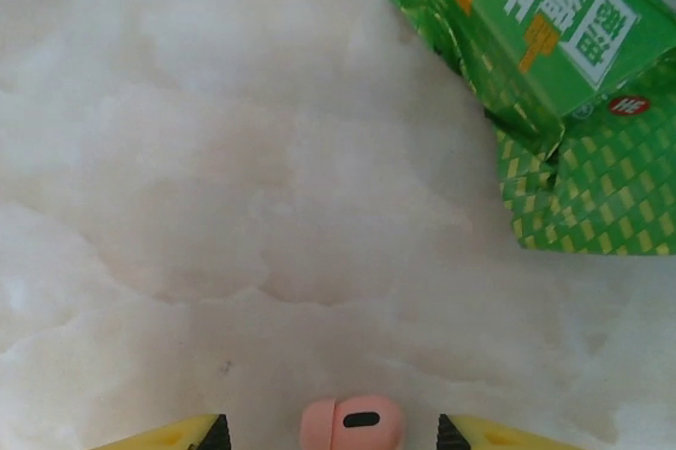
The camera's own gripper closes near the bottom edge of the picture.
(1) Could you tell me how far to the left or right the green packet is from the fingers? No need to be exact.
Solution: Right 47 mm.
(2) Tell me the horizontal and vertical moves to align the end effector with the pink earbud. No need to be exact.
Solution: Right 4 mm, up 1 mm.
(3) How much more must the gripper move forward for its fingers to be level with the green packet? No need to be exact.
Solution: 23 mm.
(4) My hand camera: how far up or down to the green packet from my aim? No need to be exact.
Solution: Up 64 mm.
